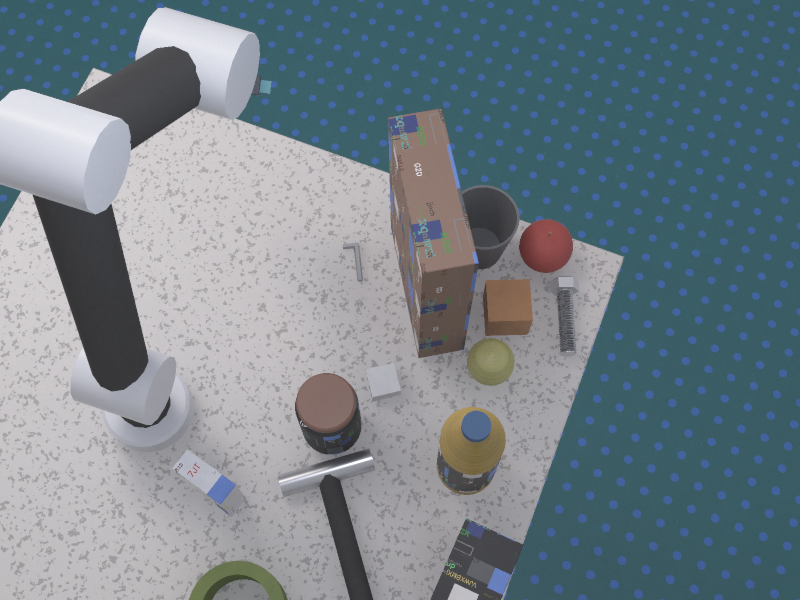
**Question:** Can you tell how much farther the camera is from the point at (746,382) than from the box at pixel (431,232) (m)? Answer in JSON.
**Answer:** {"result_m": 1.21}

**Question:** Can you tell how much farther the camera is from the point at (687,356) than from the block at pixel (383,382) (m)? Answer in JSON.
**Answer:** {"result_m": 1.02}

**Question:** Can you tell how much farther the camera is from the point at (485,345) than from the point at (468,435) (m)? Answer in JSON.
**Answer:** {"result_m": 0.18}

**Question:** Can you tell how much farther the camera is from the point at (764,45) than from the jar at pixel (328,413) (m)? Answer in JSON.
**Answer:** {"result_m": 1.40}

**Question:** Can you tell how much farther the camera is from the point at (266,109) than from the point at (111,82) (m)? Answer in JSON.
**Answer:** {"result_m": 1.64}

**Question:** How far away does the hammer at pixel (337,510) sit from the point where this was shot (m)? Answer in JSON.
**Answer:** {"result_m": 1.22}

